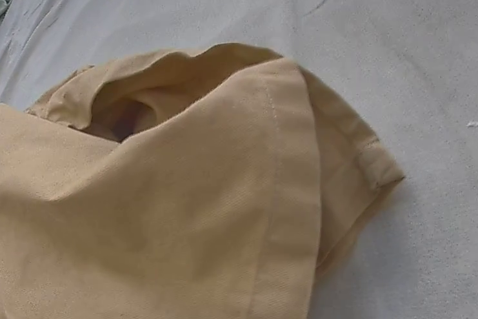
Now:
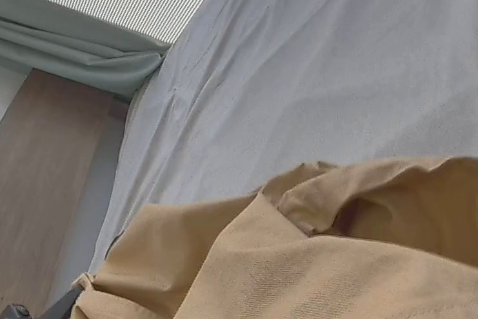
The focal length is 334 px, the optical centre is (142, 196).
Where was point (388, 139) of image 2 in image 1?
hidden
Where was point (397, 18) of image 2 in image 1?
out of view
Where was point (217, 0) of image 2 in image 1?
out of view
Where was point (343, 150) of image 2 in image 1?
hidden
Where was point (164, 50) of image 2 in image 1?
out of view
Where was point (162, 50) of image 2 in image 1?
out of view
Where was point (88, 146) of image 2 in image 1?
out of view
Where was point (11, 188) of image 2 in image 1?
out of view
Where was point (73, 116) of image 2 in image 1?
out of view
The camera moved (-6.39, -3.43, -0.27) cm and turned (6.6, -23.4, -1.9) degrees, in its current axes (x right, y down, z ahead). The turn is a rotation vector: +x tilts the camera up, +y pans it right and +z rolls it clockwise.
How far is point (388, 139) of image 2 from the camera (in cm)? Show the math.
Match in image 1: hidden, so can't triangulate
Depth by eye: about 24.2 cm
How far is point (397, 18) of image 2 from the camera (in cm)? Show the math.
Match in image 1: out of view, so can't triangulate
Depth by eye: about 25.9 cm
